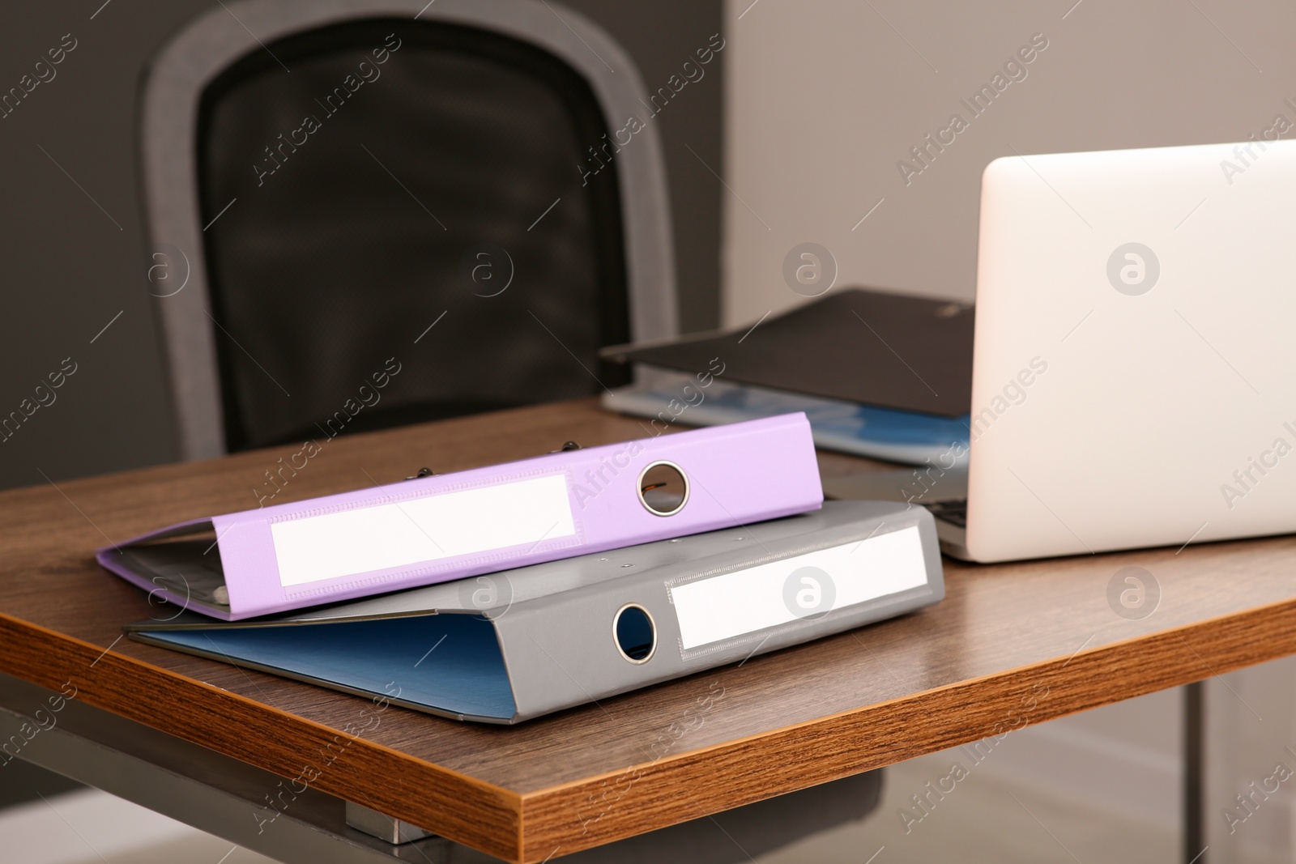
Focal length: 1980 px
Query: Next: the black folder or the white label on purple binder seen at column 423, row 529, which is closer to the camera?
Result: Of the black folder and the white label on purple binder seen at column 423, row 529, the shallower in depth is the white label on purple binder.
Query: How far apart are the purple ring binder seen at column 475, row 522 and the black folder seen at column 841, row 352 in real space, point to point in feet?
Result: From the purple ring binder seen at column 475, row 522 to the black folder seen at column 841, row 352 it is 1.9ft.
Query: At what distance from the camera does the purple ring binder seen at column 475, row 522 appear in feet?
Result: The purple ring binder seen at column 475, row 522 appears at a camera distance of 3.2ft.
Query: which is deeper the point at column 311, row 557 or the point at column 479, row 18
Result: Ranking the point at column 311, row 557 and the point at column 479, row 18 by depth, the farther comes out as the point at column 479, row 18.
